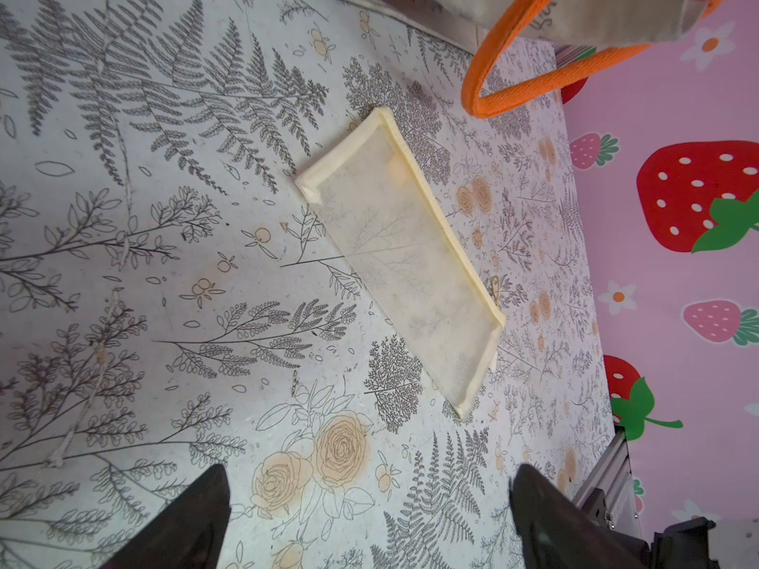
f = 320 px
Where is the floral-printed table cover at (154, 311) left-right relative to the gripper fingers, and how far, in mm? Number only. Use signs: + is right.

-98

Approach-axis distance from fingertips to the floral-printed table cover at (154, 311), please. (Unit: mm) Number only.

60

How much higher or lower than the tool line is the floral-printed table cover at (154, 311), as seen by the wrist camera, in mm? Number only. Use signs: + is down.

-19

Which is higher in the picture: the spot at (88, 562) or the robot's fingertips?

the robot's fingertips

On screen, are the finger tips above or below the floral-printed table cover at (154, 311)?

below

